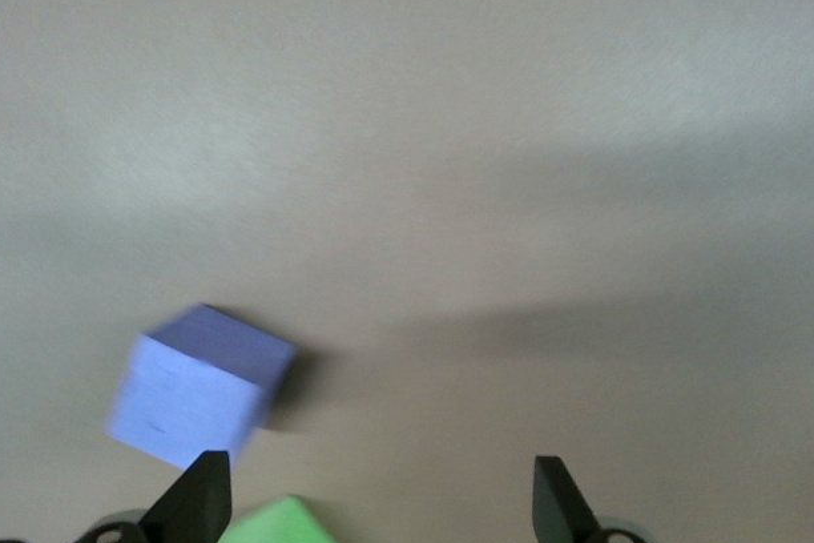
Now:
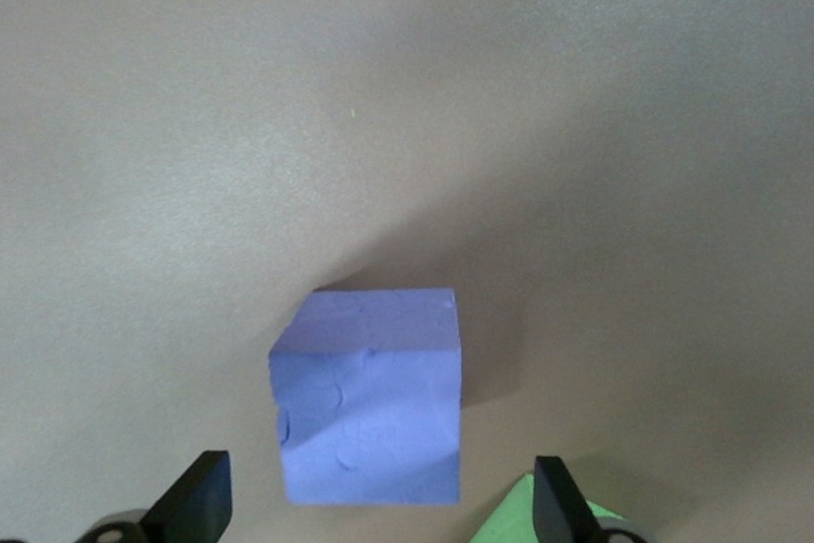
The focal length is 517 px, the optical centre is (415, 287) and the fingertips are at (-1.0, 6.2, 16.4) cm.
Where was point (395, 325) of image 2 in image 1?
[235, 352]
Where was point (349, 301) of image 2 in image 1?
[221, 322]
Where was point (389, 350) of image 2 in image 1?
[218, 366]
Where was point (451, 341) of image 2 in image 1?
[262, 379]
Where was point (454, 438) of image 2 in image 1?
[233, 441]
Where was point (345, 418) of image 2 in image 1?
[171, 396]
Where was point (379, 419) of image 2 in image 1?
[194, 407]
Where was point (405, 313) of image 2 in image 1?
[248, 347]
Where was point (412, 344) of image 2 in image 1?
[236, 369]
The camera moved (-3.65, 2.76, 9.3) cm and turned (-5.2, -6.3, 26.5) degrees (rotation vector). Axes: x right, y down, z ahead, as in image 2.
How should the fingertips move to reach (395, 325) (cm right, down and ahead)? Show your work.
In image 1: (235, 352)
Lens distortion: small
Corrected for the turn = (235, 352) rotated by (5.2, 6.3, -26.5) degrees = (332, 363)
Disparity in x = 332 - 395 = -63 px
Pixels from centre = 332 - 415 = -83 px
Depth = (focal length × move right - pixels from centre × move ahead) / disparity = (517 × (-3.65) - (-83) × 9.3) / (-63) = (-1887.05 - (-771.9)) / (-63) = -1115.15 / (-63) = 17.7 cm
Right of the camera = (x - centre x) × depth / focal length = (395 - 415) × 17.7 / 517 = -0.7 cm
Down from the camera = (y - centre y) × depth / focal length = (325 - 287) × 17.7 / 517 = 1.3 cm
Offset = (right, down, depth) - fingertips = (-0.7, 1.3, 17.7) - (-1.0, 6.2, 16.4) = (0.3, -4.9, 1.3) cm
Between the fingers? no
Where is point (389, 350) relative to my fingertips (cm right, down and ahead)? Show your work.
In image 1: (218, 366)
Lens distortion: small
Corrected for the turn = (218, 366) rotated by (5.2, 6.3, -26.5) degrees = (324, 382)
Disparity in x = 324 - 389 = -65 px
Pixels from centre = 324 - 415 = -91 px
Depth = (focal length × move right - pixels from centre × move ahead) / disparity = (517 × (-3.65) - (-91) × 9.3) / (-65) = (-1887.05 - (-846.3)) / (-65) = -1040.75 / (-65) = 16.0 cm
Right of the camera = (x - centre x) × depth / focal length = (389 - 415) × 16.0 / 517 = -0.8 cm
Down from the camera = (y - centre y) × depth / focal length = (350 - 287) × 16.0 / 517 = 1.9 cm
Offset = (right, down, depth) - fingertips = (-0.8, 1.9, 16.0) - (-1.0, 6.2, 16.4) = (0.2, -4.3, -0.4) cm
Between the fingers? no
